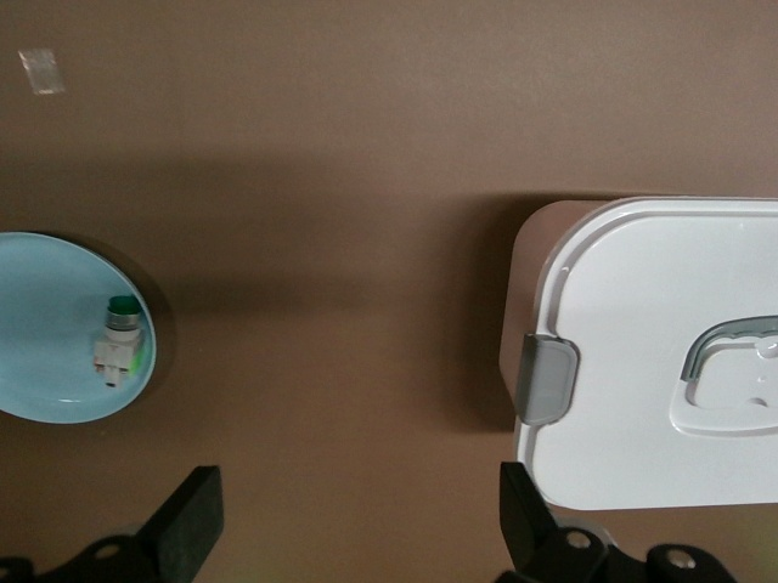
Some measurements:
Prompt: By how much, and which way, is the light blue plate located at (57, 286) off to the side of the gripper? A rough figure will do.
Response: Roughly 11 inches left.

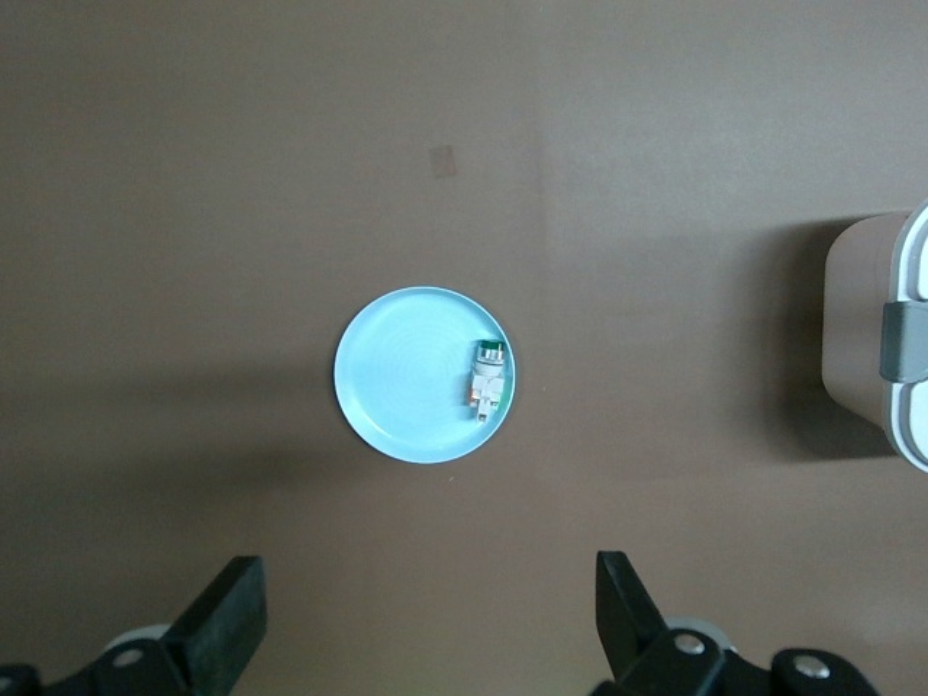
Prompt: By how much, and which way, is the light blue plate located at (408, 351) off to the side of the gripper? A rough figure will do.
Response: Roughly 2 inches left.

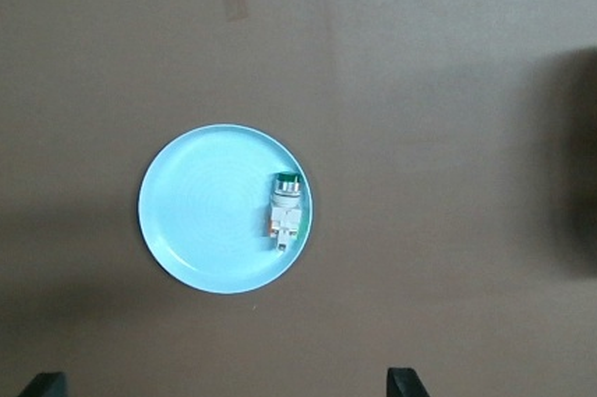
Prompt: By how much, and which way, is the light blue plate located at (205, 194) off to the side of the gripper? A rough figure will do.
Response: Roughly 2 inches left.

